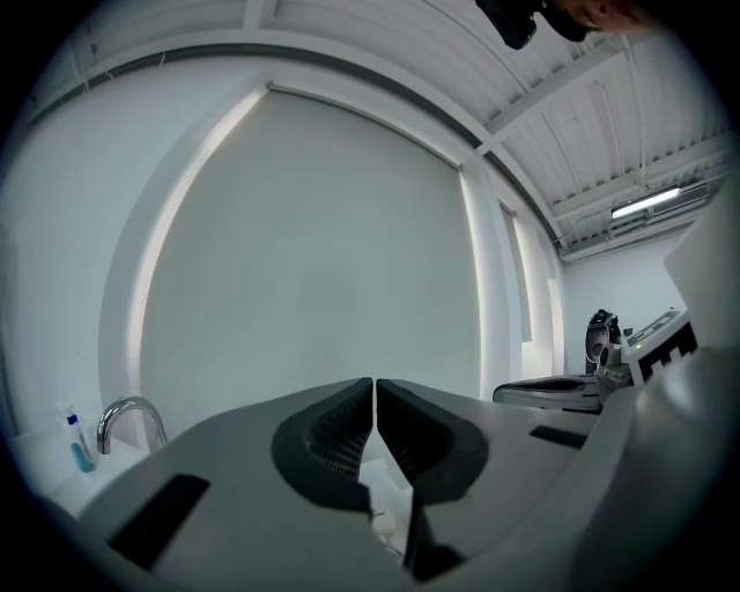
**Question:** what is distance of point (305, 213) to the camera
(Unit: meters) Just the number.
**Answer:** 0.553

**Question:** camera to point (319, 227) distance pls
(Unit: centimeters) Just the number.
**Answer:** 56.9

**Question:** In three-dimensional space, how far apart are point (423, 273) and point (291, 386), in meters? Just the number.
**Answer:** 0.665

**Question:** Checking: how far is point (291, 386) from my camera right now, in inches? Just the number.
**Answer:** 17.5

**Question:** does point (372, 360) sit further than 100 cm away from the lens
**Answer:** no

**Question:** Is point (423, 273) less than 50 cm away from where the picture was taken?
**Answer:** no

